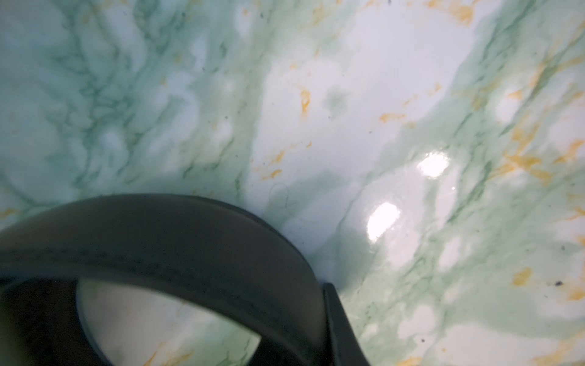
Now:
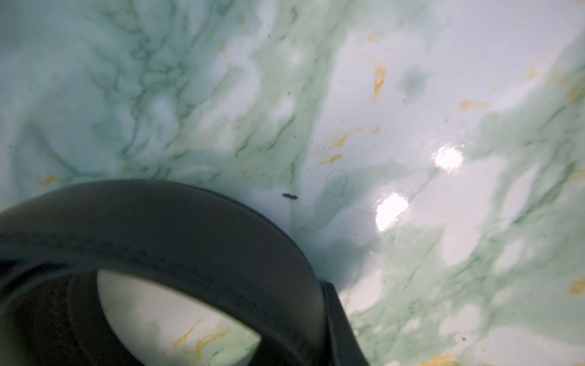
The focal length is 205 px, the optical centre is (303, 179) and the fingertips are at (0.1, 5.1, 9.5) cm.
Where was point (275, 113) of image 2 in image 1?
[216, 136]
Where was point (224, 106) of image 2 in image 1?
[169, 132]
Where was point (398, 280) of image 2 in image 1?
[350, 286]
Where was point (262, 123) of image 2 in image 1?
[205, 146]
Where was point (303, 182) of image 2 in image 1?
[249, 197]
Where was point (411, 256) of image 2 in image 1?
[359, 261]
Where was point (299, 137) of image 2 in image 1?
[240, 156]
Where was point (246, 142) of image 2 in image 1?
[191, 164]
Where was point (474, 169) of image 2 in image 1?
[402, 174]
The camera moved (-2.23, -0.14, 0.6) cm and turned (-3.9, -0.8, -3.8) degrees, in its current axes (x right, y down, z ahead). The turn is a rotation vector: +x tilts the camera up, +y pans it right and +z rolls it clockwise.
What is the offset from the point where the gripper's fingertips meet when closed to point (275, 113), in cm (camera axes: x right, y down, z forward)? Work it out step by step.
Same point in image 1: (216, 136)
Lens distortion: small
Corrected for the turn = (216, 136) rotated by (3.9, 0.8, 3.8) degrees = (221, 116)
Disparity in x = 221 - 275 = -54 px
Pixels from centre = 221 - 303 = -82 px
Depth = (focal length * move right - pixels from centre * move ahead) / disparity = (205 * (-2.23) - (-82) * 0.6) / (-54) = (-457.15 - (-49.2)) / (-54) = -407.95 / (-54) = 7.6 cm
Right of the camera = (x - centre x) * depth / focal length = (275 - 303) * 7.6 / 205 = -1.0 cm
Down from the camera = (y - centre y) * depth / focal length = (113 - 179) * 7.6 / 205 = -2.4 cm
From the fingertips = (right, down, depth) - fingertips = (-1.0, -2.4, 7.6) - (0.1, 5.1, 9.5) = (-1.1, -7.5, -1.9) cm
Is that point where the fingertips would close? no
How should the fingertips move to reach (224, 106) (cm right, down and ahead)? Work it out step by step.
Same point in image 1: (169, 132)
Lens distortion: small
Corrected for the turn = (169, 132) rotated by (3.9, 0.8, 3.8) degrees = (174, 109)
Disparity in x = 174 - 224 = -50 px
Pixels from centre = 174 - 303 = -129 px
Depth = (focal length * move right - pixels from centre * move ahead) / disparity = (205 * (-2.23) - (-129) * 0.6) / (-50) = (-457.15 - (-77.4)) / (-50) = -379.75 / (-50) = 7.6 cm
Right of the camera: about -3.0 cm
Down from the camera: about -2.5 cm
From the fingertips = (right, down, depth) - fingertips = (-3.0, -2.5, 7.6) - (0.1, 5.1, 9.5) = (-3.1, -7.6, -1.9) cm
Is that point where the fingertips would close? no
